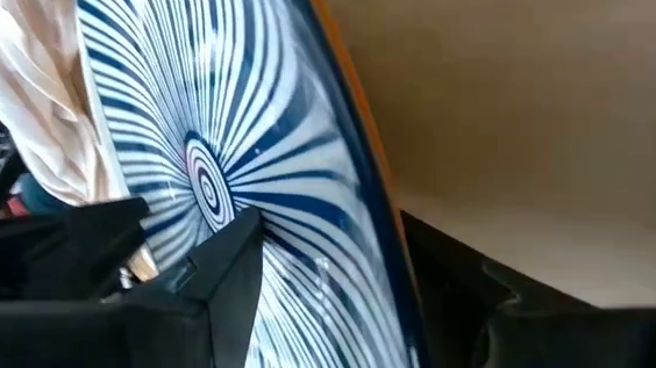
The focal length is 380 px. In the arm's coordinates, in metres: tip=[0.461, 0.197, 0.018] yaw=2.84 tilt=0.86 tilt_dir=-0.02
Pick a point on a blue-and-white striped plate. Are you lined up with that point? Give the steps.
Blue-and-white striped plate: pixel (229, 118)
Going straight down, the gripper lands at: (331, 223)
Error right in the picture ≈ -0.032 m
Error up in the picture ≈ 0.025 m
Picture right, in the arm's axes = (cos(yaw), sin(yaw)) = (cos(2.84), sin(2.84)) = (-0.955, 0.297)
Picture up, in the arm's axes = (-sin(yaw), cos(yaw)) = (-0.297, -0.955)
Move = error right * picture right + error up * picture up = -0.032 * (-0.955, 0.297) + 0.025 * (-0.297, -0.955) = (0.023, -0.033) m
Goal = tip + move = (0.461, 0.197) + (0.023, -0.033) = (0.484, 0.164) m
Distance to move = sqrt(0.023^2 + (-0.033)^2) = 0.040 m
Lined up (within 0.02 m)? 0.040 >= 0.02, so no
